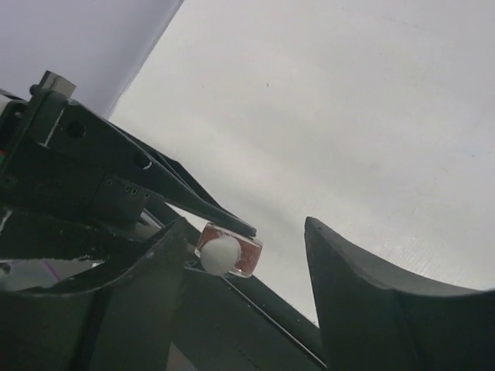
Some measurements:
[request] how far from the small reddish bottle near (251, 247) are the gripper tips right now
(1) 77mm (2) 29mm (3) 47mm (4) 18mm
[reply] (2)
